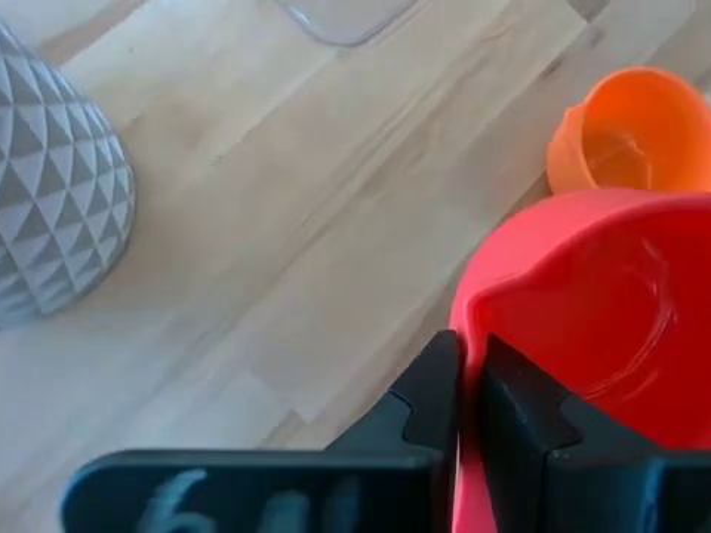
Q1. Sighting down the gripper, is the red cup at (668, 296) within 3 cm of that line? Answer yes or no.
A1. No.

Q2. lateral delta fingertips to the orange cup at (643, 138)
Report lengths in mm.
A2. Right 122 mm.

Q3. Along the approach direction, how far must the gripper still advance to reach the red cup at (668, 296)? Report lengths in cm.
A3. 2.9 cm.

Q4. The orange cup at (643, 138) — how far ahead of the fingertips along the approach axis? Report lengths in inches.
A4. 7.9 in.

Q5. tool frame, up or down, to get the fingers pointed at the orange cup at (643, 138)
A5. Up.

